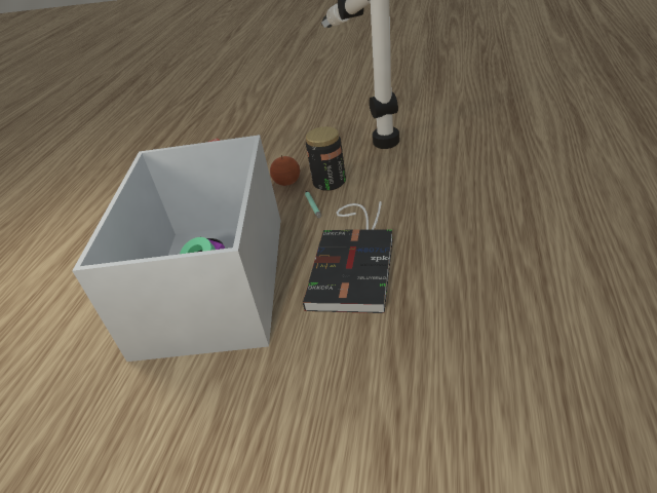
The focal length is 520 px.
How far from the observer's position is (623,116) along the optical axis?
135.4 centimetres

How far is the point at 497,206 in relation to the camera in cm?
112.8

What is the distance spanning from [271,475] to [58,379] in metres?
0.453

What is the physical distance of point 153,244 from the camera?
1081mm

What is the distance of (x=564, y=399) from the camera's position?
0.750m

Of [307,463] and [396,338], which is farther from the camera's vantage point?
[396,338]

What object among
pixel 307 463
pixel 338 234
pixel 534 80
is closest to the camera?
pixel 307 463

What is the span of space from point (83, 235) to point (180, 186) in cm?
32.9

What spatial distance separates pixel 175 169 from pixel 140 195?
10.1cm

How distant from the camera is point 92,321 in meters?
1.021

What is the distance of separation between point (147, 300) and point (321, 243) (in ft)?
1.252

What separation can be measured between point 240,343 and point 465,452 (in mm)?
408

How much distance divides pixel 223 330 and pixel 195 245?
18.4cm

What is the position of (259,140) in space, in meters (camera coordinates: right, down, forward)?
(-0.141, -0.217, 1.052)

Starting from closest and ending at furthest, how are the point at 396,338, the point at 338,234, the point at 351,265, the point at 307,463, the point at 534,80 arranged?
1. the point at 307,463
2. the point at 396,338
3. the point at 351,265
4. the point at 338,234
5. the point at 534,80

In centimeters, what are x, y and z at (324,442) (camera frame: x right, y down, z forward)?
(-0.5, 28.5, 75.0)

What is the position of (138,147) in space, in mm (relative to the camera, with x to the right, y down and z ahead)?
(-601, -313, 1626)

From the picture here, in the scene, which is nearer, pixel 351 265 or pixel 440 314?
pixel 440 314

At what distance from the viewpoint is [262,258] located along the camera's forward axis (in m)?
0.941

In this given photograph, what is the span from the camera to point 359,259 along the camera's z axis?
1.020 meters

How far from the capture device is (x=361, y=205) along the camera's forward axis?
47.01 inches

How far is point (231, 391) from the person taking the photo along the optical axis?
33.17 inches

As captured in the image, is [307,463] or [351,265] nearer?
[307,463]
